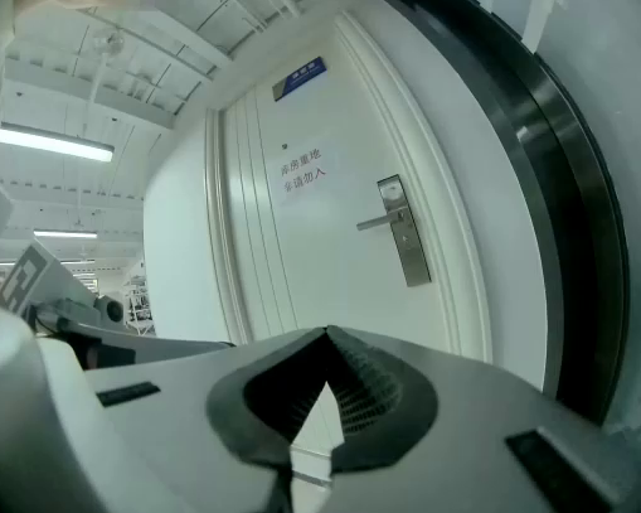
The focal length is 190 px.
Operator: Camera distance of point <442, 322> in cm? A rough figure will do.
Robot: 48
Operator: Find the distance between the lock plate @ <403, 238> and the camera. Measure in cm. A rough figure will do.
Robot: 52
Operator: am i right that point <199, 91> is further from camera than point <241, 320>
Robot: Yes
Operator: Depth reading at point <203, 207> in cm? A rough figure will do.
Robot: 104
